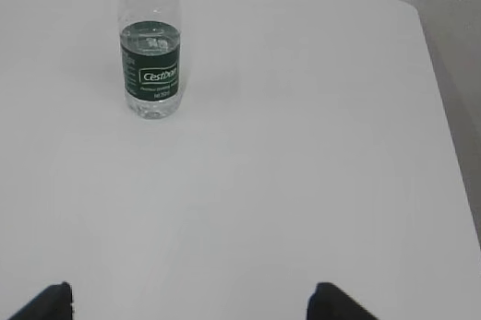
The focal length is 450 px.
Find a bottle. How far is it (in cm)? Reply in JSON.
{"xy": [150, 65], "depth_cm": 43.6}
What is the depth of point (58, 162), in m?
0.449
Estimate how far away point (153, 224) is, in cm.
40.7
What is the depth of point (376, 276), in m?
0.382
